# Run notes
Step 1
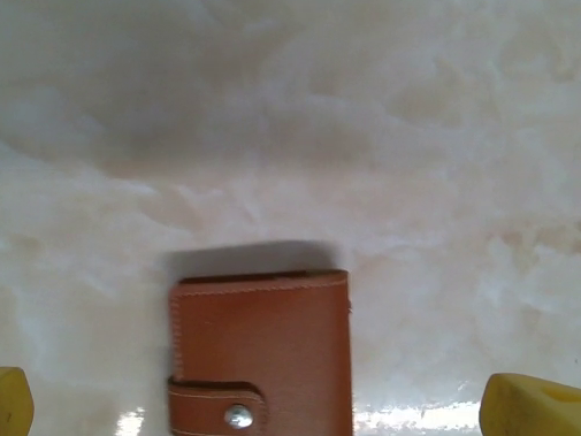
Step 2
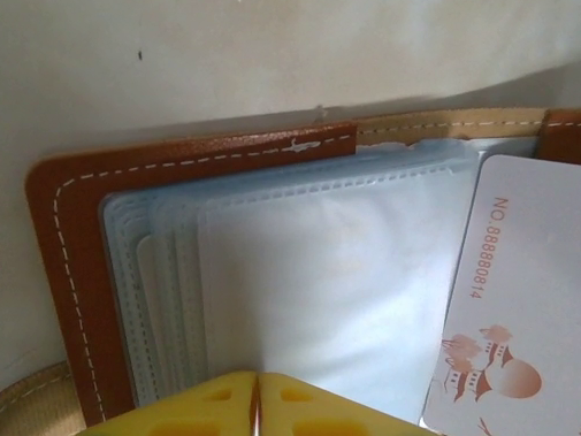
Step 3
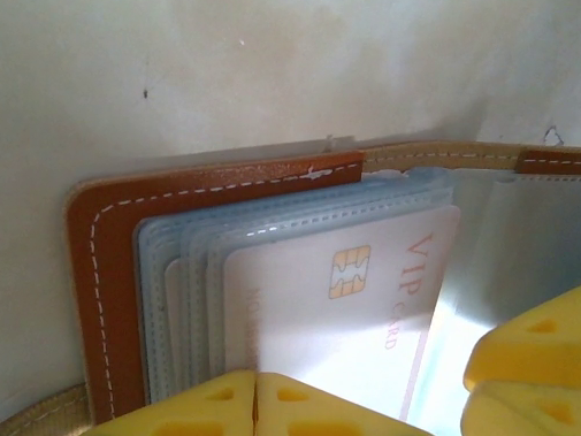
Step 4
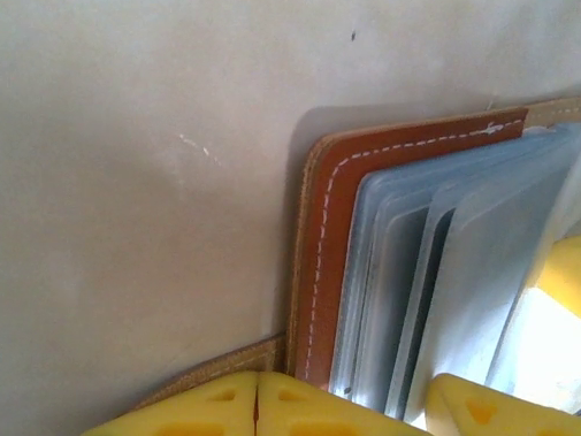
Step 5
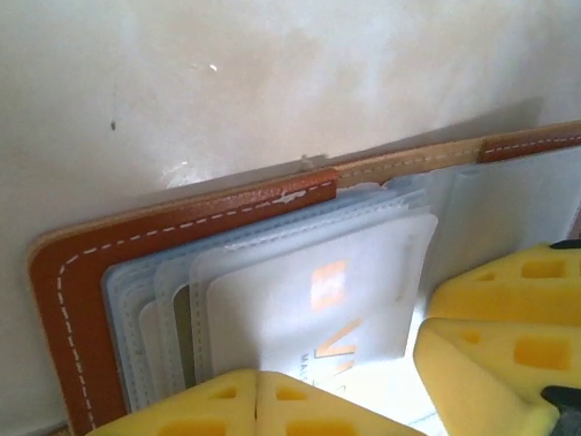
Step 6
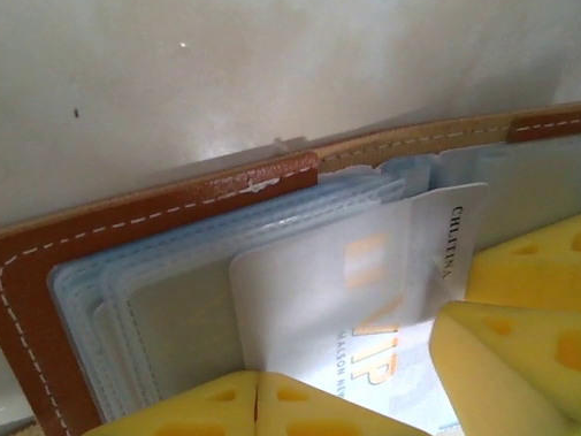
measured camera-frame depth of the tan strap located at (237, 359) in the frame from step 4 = 8.5 centimetres.
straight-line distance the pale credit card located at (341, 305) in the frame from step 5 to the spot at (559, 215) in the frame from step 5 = 9.6 centimetres.
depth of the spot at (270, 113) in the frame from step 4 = 6.8 centimetres.
